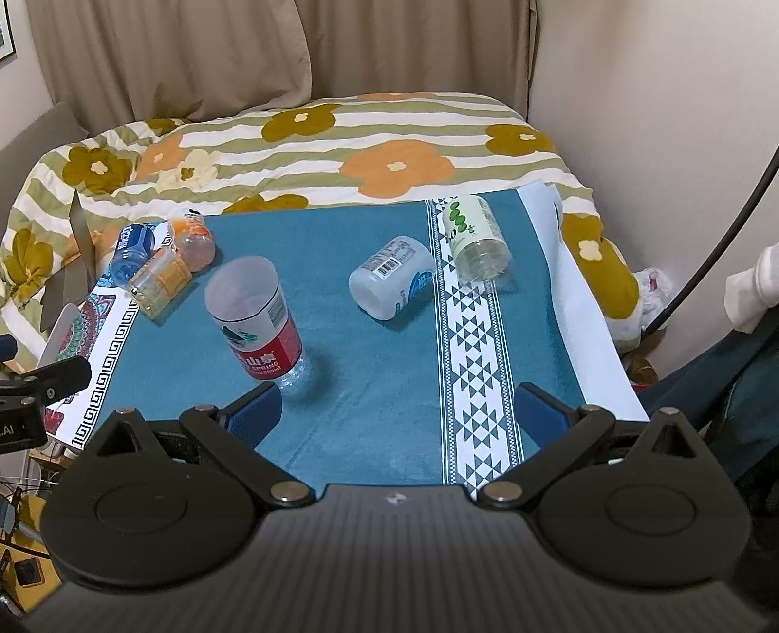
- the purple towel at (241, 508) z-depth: no purple towel in this image
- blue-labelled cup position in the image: (129, 246)
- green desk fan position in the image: green desk fan not found
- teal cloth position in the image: (340, 291)
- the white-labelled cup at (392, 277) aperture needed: 2.3 inches
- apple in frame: false
